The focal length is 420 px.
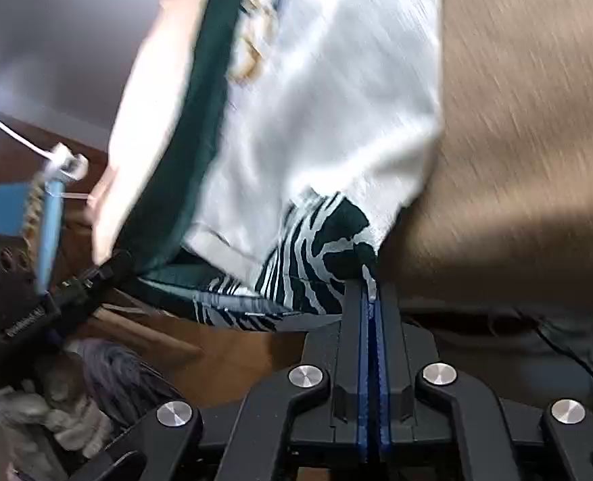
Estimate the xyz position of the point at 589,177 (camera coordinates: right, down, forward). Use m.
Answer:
(0.073, -0.014, 0.085)

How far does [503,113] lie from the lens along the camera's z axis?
104 millimetres

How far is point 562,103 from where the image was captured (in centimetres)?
8.8

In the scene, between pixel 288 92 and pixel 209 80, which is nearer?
pixel 288 92

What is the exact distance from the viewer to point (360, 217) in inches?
4.83

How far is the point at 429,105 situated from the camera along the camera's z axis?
0.415 feet

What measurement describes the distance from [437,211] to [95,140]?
1807 millimetres

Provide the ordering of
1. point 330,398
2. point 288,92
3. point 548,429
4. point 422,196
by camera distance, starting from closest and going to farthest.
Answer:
point 548,429, point 330,398, point 422,196, point 288,92

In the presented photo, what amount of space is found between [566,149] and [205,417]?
106 millimetres

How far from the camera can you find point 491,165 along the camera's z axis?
0.109m

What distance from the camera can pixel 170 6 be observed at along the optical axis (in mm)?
561

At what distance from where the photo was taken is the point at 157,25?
0.577 metres

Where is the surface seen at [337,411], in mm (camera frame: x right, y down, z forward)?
(7, 34, 78)

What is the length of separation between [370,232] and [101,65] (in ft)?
4.432

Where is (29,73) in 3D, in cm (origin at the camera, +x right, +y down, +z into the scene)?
(-102.3, -56.5, 122.7)

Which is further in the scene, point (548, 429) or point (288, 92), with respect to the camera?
point (288, 92)

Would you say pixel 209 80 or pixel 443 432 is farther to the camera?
pixel 209 80

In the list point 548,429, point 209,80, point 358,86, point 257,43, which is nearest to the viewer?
point 548,429

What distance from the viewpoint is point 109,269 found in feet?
0.909

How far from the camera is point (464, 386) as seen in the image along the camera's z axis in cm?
7.5

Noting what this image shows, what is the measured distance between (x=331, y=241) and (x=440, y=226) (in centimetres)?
3.4

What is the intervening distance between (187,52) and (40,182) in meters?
0.644

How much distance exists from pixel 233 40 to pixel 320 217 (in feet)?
0.675
